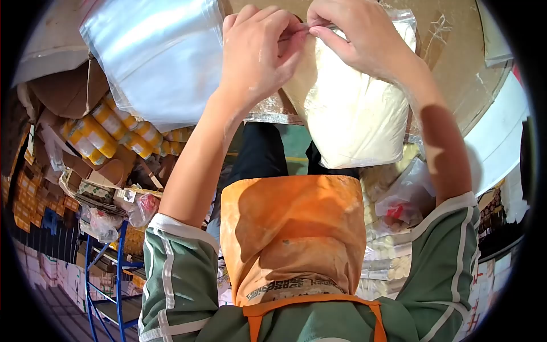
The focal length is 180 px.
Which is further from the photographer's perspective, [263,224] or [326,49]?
[263,224]

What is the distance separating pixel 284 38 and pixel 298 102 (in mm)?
96

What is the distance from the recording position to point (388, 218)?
0.854 meters

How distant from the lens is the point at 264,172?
44.2cm

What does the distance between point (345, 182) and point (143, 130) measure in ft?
3.009

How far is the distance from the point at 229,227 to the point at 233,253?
67 mm

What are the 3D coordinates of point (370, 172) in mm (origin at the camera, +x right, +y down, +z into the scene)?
(777, 83, 1157)

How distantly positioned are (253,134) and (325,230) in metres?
0.319

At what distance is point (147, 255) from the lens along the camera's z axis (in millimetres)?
200

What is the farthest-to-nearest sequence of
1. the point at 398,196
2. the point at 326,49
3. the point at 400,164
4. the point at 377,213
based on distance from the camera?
the point at 377,213, the point at 400,164, the point at 398,196, the point at 326,49

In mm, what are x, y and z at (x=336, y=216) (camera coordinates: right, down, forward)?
(166, 133, 385)

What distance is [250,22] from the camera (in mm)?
136

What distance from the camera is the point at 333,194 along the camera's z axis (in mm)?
400

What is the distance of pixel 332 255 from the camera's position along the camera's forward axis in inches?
13.42

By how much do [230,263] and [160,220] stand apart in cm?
25.3

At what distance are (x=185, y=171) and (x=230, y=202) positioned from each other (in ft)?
0.784

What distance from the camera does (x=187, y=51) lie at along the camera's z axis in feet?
0.662

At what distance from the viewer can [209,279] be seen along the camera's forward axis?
205 mm

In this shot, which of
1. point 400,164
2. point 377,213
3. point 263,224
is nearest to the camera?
point 263,224

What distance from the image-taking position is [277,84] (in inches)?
6.94

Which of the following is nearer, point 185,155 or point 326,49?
point 326,49

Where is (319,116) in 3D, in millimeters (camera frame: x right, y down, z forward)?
(76, -66, 244)
